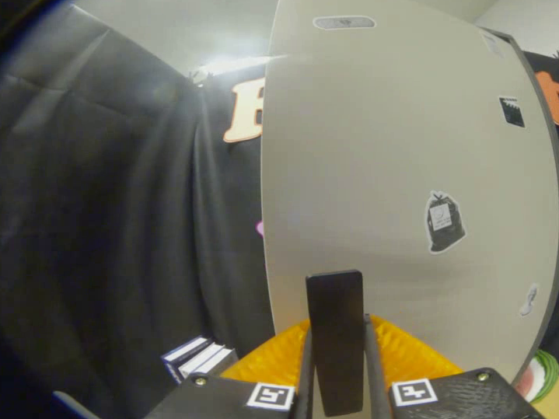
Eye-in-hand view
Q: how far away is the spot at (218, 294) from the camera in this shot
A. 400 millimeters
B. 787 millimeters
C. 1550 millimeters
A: B
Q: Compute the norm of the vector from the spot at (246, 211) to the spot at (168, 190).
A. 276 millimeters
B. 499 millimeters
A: A
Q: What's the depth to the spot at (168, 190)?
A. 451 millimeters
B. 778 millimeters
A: B
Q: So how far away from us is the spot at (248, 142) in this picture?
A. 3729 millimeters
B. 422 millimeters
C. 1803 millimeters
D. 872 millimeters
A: D
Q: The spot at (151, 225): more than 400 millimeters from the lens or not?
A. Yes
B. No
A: A
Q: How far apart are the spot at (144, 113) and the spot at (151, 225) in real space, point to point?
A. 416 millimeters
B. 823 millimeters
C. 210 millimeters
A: A
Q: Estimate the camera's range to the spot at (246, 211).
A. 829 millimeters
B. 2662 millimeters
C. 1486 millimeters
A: A
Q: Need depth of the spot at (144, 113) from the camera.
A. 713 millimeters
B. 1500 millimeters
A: A
